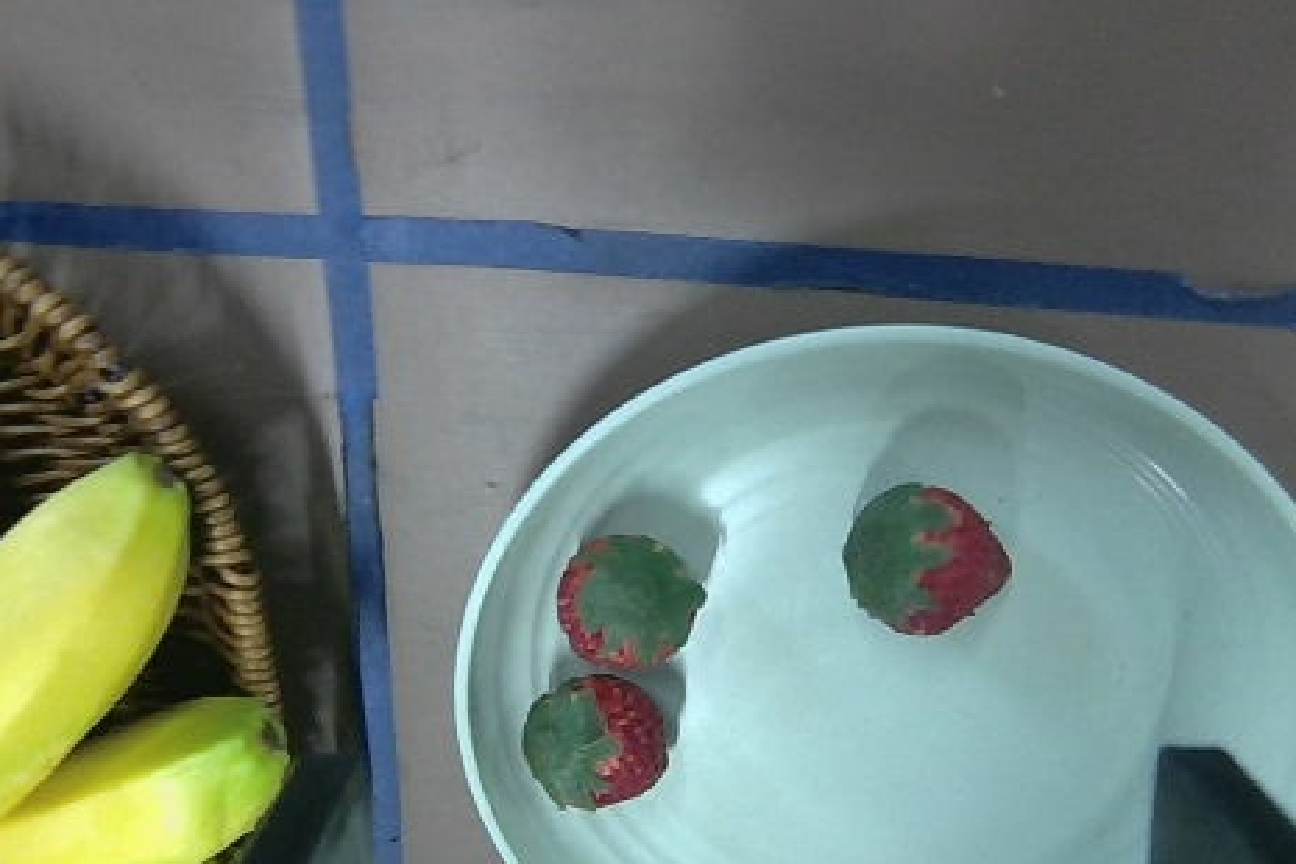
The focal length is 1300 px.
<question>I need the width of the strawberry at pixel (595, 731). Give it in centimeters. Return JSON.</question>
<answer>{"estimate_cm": 3.2}</answer>
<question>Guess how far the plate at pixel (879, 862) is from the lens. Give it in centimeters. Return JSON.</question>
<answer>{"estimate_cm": 32.7}</answer>
